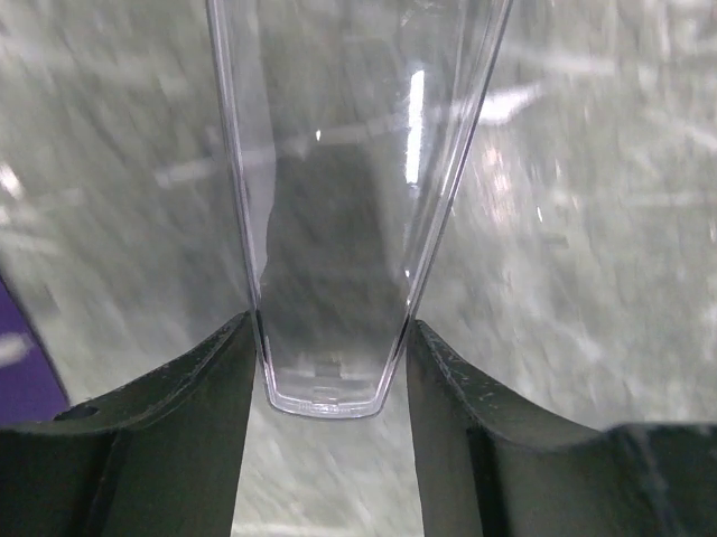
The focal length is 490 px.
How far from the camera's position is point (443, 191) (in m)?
0.14

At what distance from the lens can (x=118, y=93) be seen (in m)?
0.13

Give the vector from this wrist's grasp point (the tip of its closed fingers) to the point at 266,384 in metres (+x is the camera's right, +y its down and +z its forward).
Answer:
(-0.023, 0.020, 0.011)

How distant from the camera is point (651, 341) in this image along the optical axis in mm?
158

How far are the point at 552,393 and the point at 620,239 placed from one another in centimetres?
5.5

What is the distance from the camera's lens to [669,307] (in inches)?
6.07

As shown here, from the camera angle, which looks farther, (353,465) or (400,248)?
(353,465)

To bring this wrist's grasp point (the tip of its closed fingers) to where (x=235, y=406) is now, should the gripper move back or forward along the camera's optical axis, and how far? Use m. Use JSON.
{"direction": "back", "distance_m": 0.031}

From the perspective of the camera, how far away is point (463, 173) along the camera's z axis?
5.50 inches

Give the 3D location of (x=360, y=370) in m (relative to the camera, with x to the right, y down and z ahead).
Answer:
(0.001, 0.034, 0.158)

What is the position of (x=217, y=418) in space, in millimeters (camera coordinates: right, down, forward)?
(-30, 32, 102)

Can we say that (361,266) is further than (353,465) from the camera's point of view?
No

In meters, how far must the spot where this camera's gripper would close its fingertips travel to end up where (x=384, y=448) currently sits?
0.05

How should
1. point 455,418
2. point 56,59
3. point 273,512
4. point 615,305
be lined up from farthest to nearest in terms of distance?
point 273,512 → point 615,305 → point 56,59 → point 455,418

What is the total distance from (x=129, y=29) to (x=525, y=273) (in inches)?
5.17

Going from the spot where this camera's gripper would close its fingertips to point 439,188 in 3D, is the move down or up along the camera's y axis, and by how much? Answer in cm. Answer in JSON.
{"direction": "up", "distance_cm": 4.2}

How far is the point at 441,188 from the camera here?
0.14 metres

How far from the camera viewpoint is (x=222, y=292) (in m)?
0.15

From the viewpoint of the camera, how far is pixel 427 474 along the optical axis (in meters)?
0.12

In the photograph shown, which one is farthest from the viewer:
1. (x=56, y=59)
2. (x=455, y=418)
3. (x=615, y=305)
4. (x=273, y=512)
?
(x=273, y=512)

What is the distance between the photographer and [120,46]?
12.7cm

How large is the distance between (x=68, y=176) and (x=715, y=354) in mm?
210

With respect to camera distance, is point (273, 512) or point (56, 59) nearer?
point (56, 59)

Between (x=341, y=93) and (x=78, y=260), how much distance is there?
3.66 inches

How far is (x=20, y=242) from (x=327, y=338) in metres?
0.10

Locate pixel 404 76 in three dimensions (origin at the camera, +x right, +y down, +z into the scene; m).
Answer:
(0.013, -0.052, 0.131)

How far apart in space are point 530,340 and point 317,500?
0.10 meters
